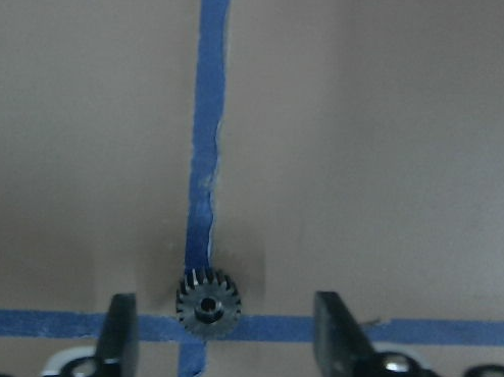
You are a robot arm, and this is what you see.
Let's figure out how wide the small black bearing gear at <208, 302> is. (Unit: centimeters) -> 2.2 centimeters
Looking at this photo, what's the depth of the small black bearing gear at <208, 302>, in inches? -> 6.3 inches
